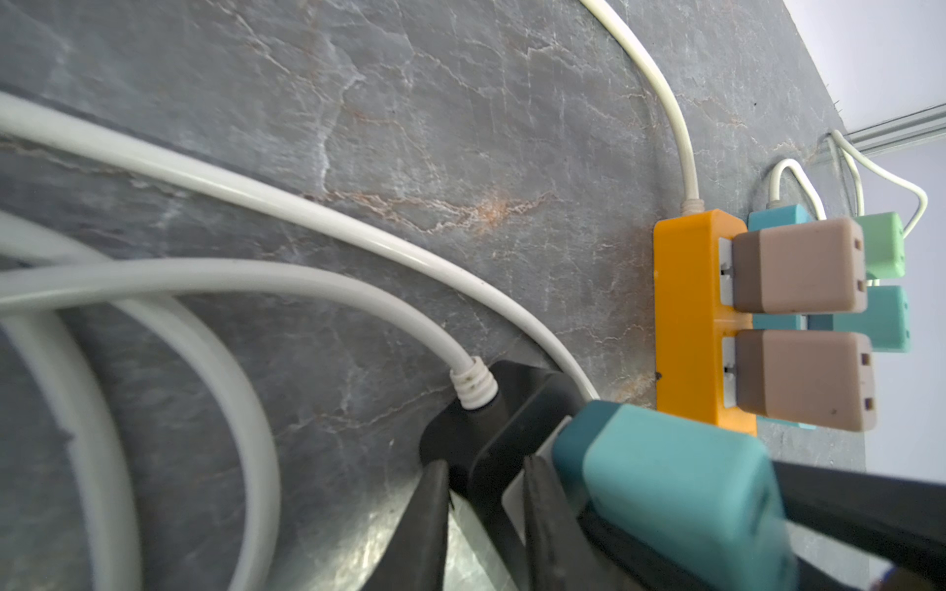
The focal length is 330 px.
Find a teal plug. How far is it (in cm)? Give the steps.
Pixel: (678, 478)
Edges: (654, 549), (727, 430)
Size in pixels = √((727 - 654)² + (549 - 430)²) = 140 px
Real size ≈ 2.9 cm
Depth = focal length × real size / size in pixels = 330 × 2.9 / 140 = 6.8 cm
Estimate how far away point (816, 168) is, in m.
0.412
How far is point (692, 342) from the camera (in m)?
0.176
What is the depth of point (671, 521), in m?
0.068
